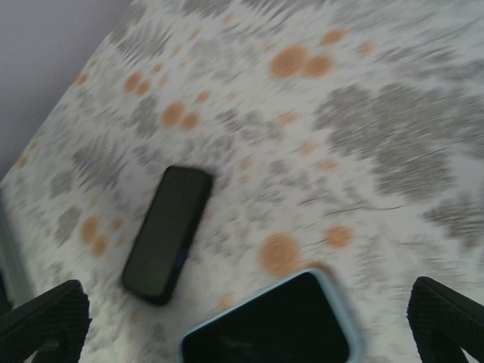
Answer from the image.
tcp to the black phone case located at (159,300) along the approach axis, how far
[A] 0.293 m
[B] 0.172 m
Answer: [B] 0.172 m
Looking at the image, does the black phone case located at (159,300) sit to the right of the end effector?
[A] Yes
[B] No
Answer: [B] No
